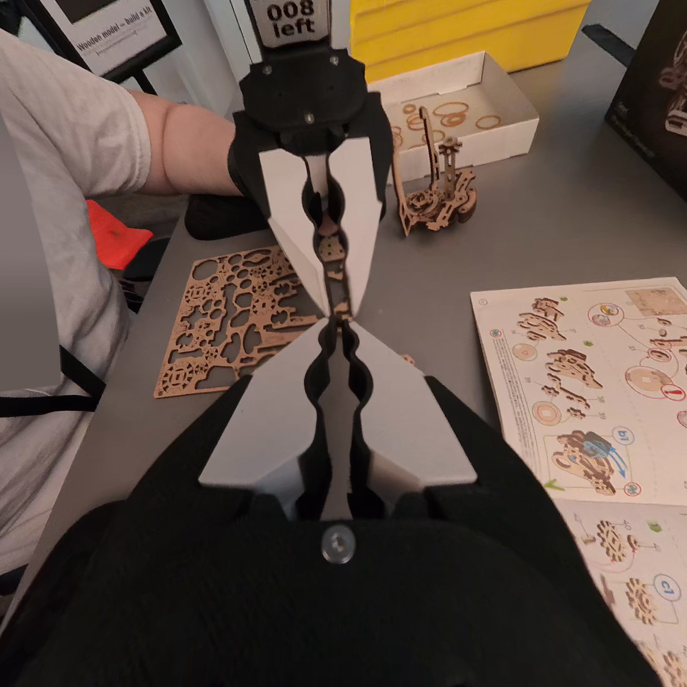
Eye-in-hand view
In this image, the depth of the spot at [296, 509] is roughly 18.8 centimetres.
Along the camera's viewing axis, the spot at [359, 34] is 35.6 centimetres out.
The direct distance between the spot at [389, 248] and the spot at [359, 34] works out to 29.6 centimetres.
The distance from the camera to the spot at [369, 141] is 16.7 centimetres.
Measured point to point, the spot at [631, 190] and the spot at [296, 509] are 38.6 centimetres apart.
Of the pair the spot at [198, 25] and the spot at [389, 248], the one farther out is the spot at [198, 25].
The camera sees the spot at [581, 10] at a depth of 34.2 centimetres.
The spot at [631, 190] is at a depth of 25.9 centimetres.
